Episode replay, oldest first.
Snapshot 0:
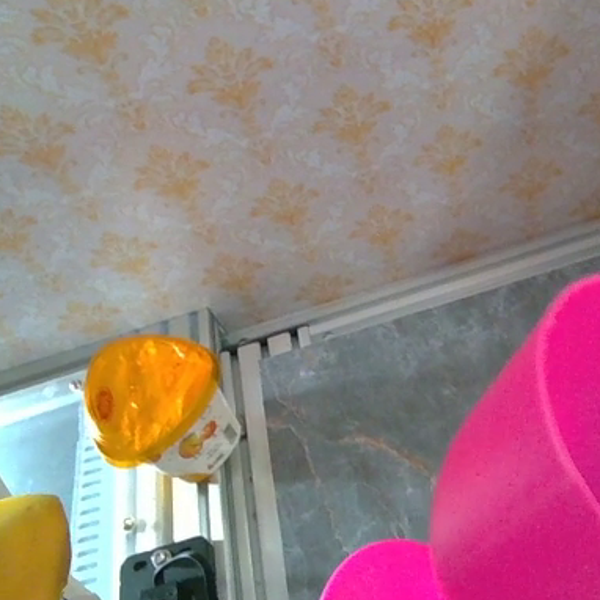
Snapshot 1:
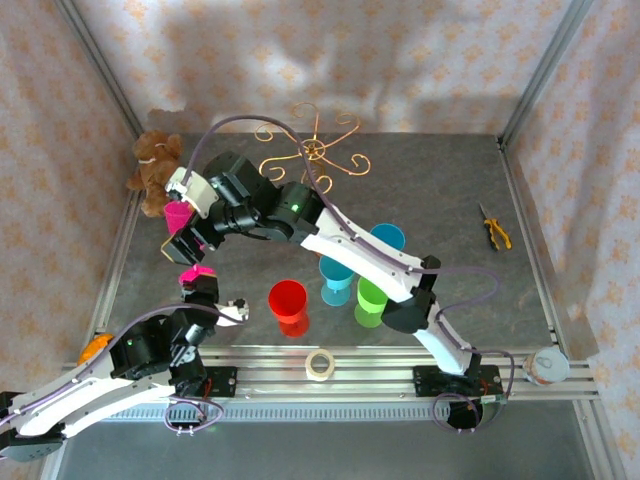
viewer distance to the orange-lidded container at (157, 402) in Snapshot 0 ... 413 mm.
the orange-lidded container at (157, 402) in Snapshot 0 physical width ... 117 mm.
